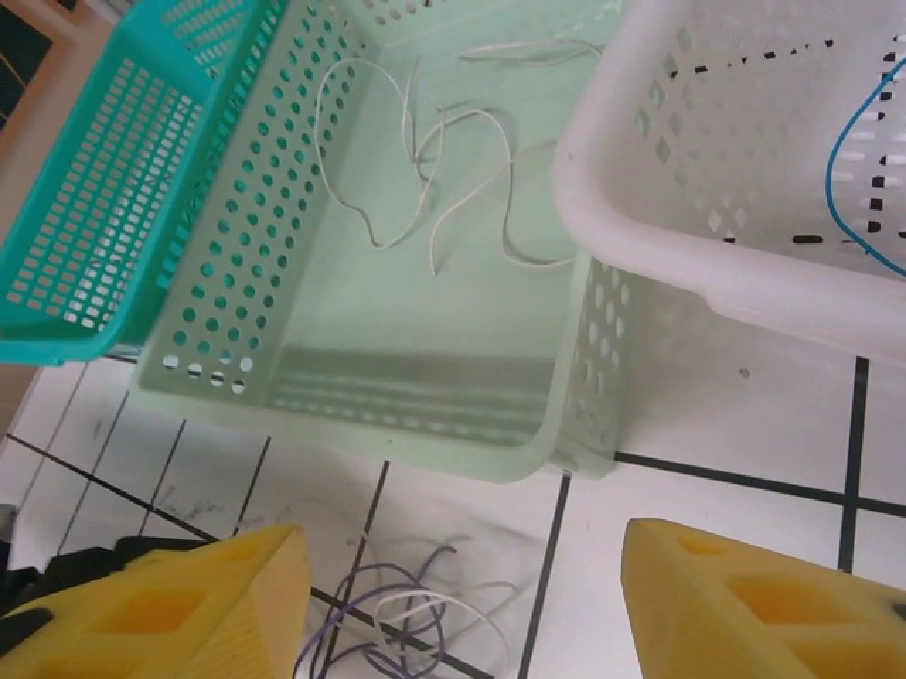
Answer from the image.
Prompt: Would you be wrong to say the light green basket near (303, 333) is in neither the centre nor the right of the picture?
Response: no

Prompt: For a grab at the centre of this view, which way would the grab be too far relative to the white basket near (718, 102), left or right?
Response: left

